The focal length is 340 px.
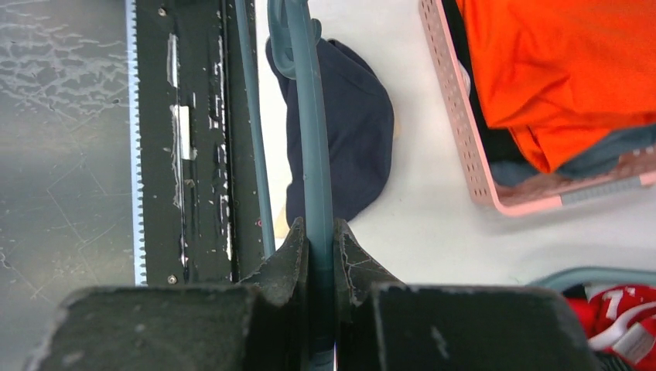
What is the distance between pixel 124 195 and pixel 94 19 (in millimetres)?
242

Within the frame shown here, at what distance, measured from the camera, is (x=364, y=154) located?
1.258ft

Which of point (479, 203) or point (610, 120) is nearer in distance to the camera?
point (610, 120)

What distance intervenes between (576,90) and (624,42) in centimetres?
5.2

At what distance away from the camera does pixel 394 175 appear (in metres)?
0.423

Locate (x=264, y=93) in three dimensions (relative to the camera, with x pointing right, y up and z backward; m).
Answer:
(-0.080, 0.122, -0.437)

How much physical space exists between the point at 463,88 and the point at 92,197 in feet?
1.544

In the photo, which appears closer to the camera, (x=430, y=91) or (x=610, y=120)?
(x=610, y=120)

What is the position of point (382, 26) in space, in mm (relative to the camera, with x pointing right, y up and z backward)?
(73, 208, -432)

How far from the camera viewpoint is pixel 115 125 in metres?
0.437

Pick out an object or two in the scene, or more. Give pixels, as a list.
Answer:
- teal hanger (317, 154)

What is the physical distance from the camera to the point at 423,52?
428mm

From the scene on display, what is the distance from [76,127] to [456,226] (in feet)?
1.676

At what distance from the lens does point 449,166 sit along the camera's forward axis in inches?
16.54

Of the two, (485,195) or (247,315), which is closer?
(247,315)

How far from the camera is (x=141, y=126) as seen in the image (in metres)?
0.435

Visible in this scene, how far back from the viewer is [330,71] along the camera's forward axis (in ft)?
1.270

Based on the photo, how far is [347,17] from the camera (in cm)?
43.5
